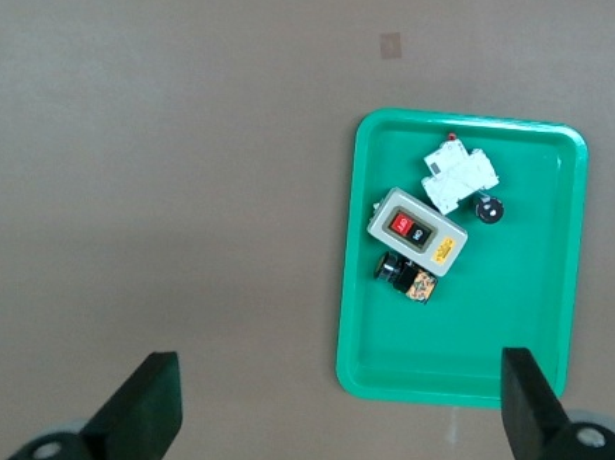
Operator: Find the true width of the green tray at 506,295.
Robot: 10.3in
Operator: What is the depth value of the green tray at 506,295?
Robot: 25.2in
